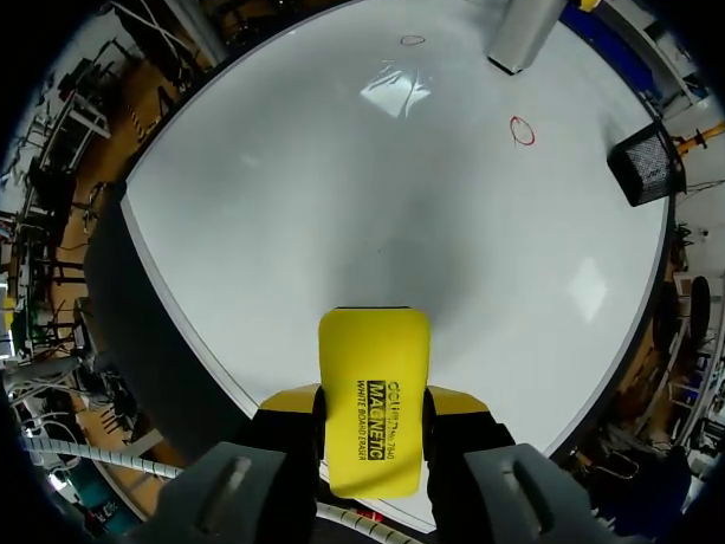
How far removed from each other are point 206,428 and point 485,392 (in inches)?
10.35

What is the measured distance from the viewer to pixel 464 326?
0.170 m

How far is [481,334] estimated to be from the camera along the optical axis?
0.554ft

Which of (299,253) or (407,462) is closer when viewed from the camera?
(407,462)

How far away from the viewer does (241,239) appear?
0.601ft

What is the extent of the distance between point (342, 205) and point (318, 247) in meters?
0.036

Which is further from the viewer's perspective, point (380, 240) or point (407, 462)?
point (380, 240)

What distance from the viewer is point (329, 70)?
191 millimetres

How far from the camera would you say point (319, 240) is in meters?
0.180

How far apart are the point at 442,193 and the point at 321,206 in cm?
9.3

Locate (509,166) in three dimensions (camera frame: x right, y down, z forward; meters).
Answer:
(0.125, -0.093, 0.175)

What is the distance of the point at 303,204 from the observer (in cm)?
18.2

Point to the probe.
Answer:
(522, 27)

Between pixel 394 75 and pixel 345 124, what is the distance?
0.081m

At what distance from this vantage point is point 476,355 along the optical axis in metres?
0.168

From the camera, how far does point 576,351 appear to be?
161 millimetres

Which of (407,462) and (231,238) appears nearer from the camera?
(407,462)

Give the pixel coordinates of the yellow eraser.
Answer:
[374, 400]

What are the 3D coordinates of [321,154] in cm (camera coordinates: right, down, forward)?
(-3.4, -9.5, 18.4)
